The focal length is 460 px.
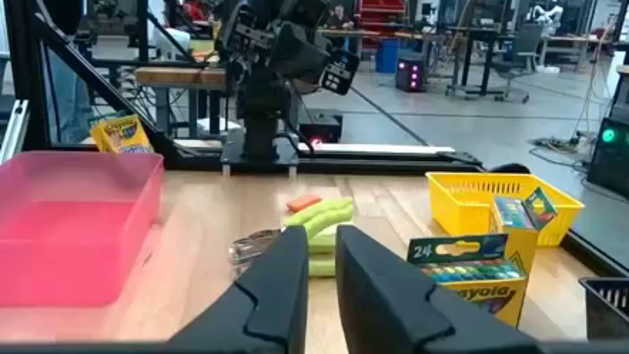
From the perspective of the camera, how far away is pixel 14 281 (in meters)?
0.37

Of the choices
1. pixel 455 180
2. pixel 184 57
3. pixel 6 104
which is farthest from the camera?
pixel 6 104

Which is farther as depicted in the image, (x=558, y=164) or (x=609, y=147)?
(x=558, y=164)

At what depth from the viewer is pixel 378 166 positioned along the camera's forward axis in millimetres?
792

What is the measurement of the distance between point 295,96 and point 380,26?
484.8cm

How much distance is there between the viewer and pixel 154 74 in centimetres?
188.7

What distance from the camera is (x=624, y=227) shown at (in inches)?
108.23

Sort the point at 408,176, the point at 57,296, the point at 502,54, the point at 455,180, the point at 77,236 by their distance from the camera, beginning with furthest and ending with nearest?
the point at 502,54
the point at 408,176
the point at 455,180
the point at 77,236
the point at 57,296

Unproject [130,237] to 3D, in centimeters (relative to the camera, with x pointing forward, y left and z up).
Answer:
(43.0, 17.6, -5.8)

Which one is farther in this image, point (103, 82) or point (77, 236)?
point (103, 82)

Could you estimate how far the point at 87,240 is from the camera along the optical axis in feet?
1.65

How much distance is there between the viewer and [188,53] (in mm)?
2085

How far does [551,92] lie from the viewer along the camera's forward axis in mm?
5255

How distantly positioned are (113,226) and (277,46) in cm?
29.3

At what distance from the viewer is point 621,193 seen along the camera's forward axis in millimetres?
3272

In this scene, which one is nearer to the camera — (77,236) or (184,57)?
(77,236)

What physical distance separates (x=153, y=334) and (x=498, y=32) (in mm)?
5445

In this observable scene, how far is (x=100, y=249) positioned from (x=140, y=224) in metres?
0.11

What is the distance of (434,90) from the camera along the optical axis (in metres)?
5.57

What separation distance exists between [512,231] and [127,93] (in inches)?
76.71

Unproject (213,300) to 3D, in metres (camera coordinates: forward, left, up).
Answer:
(0.421, 0.094, -0.113)

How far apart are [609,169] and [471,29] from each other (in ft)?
7.83

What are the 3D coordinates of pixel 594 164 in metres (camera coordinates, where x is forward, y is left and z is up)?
(3.473, -2.012, 0.090)
